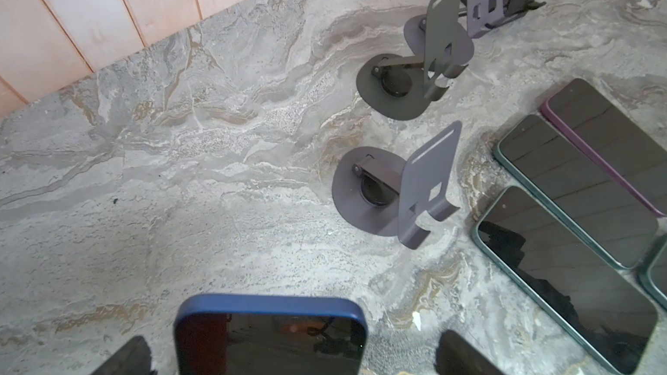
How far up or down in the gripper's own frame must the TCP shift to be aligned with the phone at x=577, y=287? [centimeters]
9.6 cm down.

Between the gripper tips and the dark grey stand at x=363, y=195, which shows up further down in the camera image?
The gripper tips.

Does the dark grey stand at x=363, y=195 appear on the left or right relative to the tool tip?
Right.

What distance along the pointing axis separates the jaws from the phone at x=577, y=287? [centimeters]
11.7 cm.

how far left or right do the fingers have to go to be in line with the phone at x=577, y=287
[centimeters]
23.7 cm to the right.

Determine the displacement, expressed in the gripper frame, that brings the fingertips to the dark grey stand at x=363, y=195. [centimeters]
6.3 cm to the right, 4.3 cm down and 16.8 cm forward.

